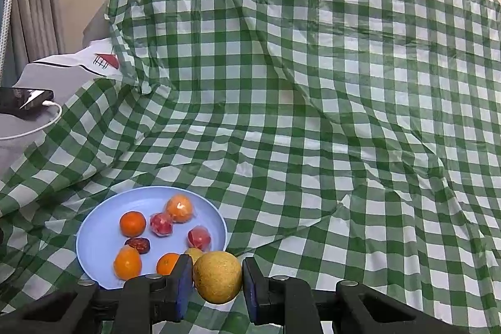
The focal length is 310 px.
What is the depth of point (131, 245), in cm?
38.3
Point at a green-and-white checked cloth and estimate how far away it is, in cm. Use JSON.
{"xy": [357, 108], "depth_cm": 57.4}
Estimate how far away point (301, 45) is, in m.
0.62
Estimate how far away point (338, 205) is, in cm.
46.7
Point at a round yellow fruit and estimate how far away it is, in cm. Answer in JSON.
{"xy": [217, 271], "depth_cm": 13.0}
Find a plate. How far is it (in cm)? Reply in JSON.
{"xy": [100, 239], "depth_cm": 40.2}
